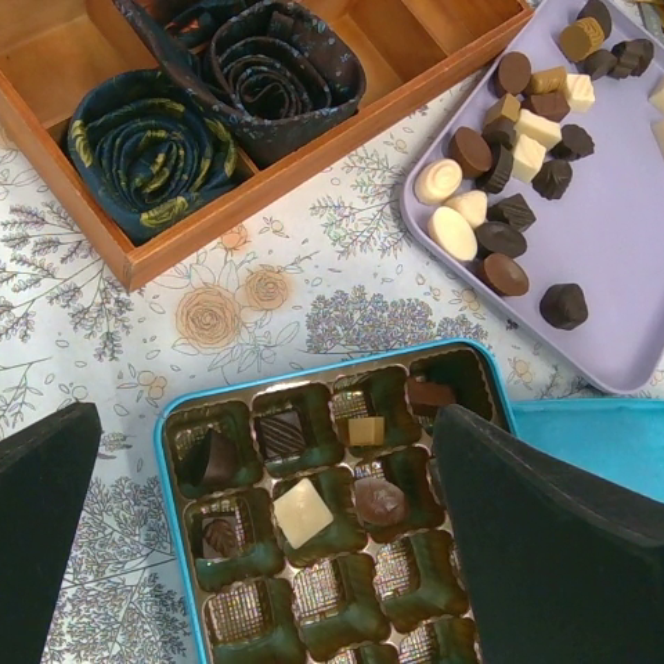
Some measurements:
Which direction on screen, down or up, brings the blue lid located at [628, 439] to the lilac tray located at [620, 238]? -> up
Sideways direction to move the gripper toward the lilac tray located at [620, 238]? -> right
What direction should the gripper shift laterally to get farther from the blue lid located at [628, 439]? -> left
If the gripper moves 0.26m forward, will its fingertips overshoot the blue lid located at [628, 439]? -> Yes
